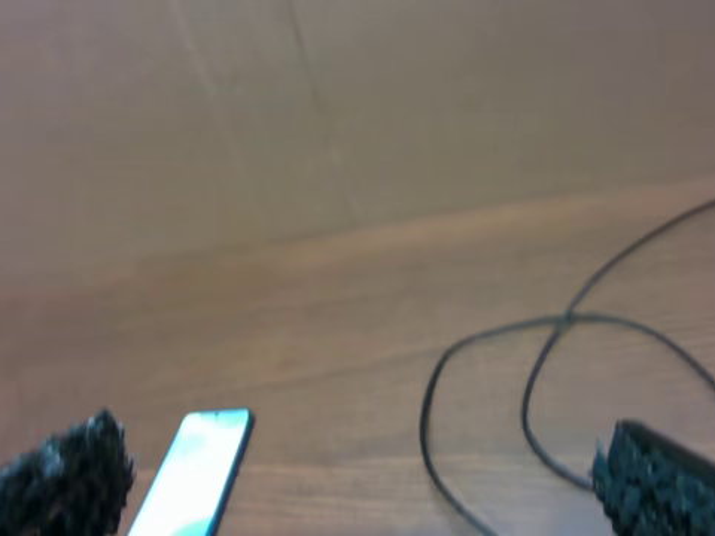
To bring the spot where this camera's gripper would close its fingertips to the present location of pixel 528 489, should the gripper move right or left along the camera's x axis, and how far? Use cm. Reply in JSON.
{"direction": "right", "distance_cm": 12.0}

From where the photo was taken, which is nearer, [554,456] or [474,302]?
[554,456]

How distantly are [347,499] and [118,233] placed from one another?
0.601 meters

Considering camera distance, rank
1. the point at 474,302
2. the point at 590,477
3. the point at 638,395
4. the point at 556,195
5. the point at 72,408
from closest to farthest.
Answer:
the point at 590,477, the point at 638,395, the point at 474,302, the point at 72,408, the point at 556,195

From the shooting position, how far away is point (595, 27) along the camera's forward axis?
51.9cm

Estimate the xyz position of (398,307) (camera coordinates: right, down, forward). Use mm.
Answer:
(47, 44, 542)

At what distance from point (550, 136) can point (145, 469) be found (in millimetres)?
579

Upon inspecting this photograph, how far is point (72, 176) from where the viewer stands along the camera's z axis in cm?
73.7

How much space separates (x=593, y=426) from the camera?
0.368 m

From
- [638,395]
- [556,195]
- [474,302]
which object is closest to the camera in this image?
[638,395]

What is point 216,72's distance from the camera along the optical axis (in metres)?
0.615

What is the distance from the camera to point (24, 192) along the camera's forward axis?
76.9cm

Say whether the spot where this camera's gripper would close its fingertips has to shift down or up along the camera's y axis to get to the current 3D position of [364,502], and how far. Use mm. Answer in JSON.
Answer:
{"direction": "down", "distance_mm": 146}

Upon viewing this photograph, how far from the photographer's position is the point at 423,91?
0.588 metres

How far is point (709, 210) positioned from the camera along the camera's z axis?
528 mm

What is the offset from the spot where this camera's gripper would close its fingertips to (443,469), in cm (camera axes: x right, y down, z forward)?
(6.4, 12.3, 28.0)

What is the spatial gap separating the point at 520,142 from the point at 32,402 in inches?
26.53

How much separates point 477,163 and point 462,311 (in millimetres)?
223

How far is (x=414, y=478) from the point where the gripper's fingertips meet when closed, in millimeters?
312

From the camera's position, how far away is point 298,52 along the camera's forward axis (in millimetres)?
586

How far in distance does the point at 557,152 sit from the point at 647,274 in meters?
0.202

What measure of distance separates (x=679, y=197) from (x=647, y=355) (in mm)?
263

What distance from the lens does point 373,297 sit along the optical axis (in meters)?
0.570

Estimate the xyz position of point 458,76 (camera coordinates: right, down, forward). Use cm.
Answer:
(12.1, -22.9, 57.2)

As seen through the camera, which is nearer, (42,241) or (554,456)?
(554,456)

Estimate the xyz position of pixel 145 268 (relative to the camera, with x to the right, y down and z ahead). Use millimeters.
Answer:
(-341, 1, 790)

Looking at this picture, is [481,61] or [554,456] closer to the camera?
[554,456]
